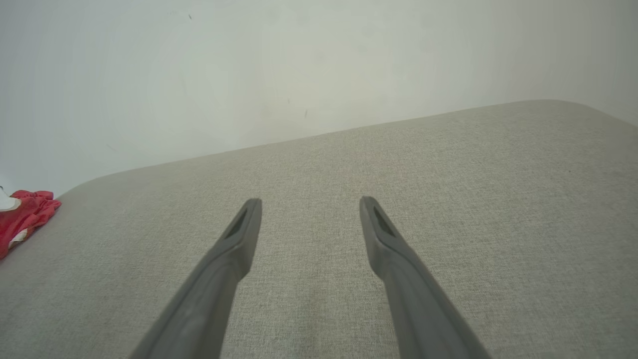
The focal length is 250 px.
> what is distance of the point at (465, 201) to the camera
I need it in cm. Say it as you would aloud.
Twenty-two centimetres.
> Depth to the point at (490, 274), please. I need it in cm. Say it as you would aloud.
Seventeen centimetres.
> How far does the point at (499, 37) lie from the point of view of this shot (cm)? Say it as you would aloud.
Forty-eight centimetres.
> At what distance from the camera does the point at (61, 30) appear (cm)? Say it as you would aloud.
Fifty-three centimetres.
